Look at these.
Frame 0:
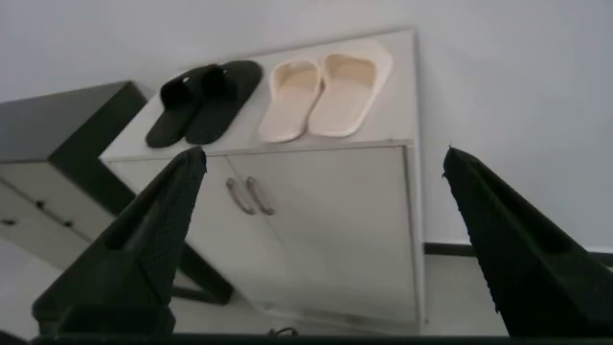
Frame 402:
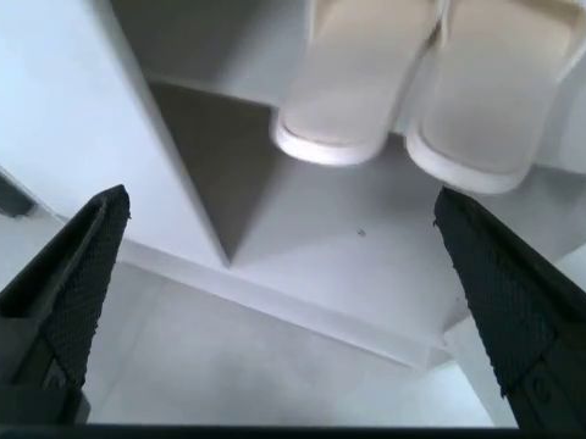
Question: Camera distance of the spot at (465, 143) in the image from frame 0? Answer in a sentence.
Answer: The spot at (465, 143) in the image from frame 0 sits about 734 mm away.

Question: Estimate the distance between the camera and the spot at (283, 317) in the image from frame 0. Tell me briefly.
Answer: It's 973 mm away.

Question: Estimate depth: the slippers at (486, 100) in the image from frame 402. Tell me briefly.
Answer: The depth is 217 mm.

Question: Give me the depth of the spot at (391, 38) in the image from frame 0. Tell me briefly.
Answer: Estimated at 523 mm.

